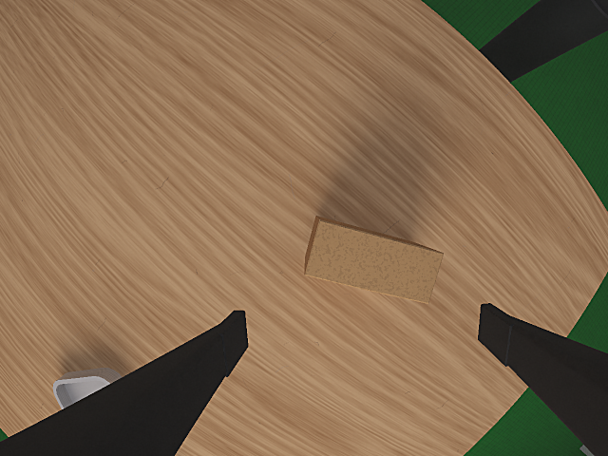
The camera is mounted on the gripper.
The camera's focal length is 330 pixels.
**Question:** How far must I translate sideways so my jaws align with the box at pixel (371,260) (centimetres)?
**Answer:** 0.7 cm to the right.

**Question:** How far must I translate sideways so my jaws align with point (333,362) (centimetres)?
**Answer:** 1.7 cm to the left.

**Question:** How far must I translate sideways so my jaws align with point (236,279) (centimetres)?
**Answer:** 9.5 cm to the left.

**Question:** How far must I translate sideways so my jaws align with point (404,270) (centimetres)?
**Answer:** 2.7 cm to the right.

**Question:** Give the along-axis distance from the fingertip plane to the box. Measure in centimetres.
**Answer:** 5.4 cm.

